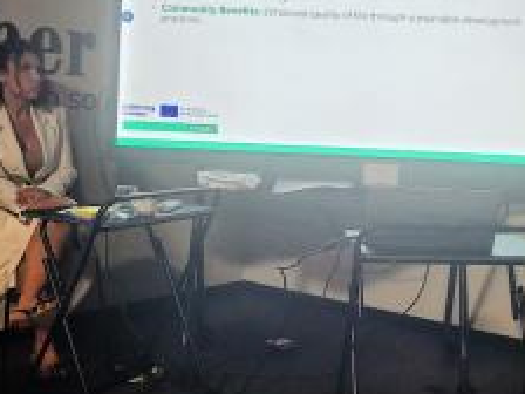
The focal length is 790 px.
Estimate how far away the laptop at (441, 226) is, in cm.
199.9
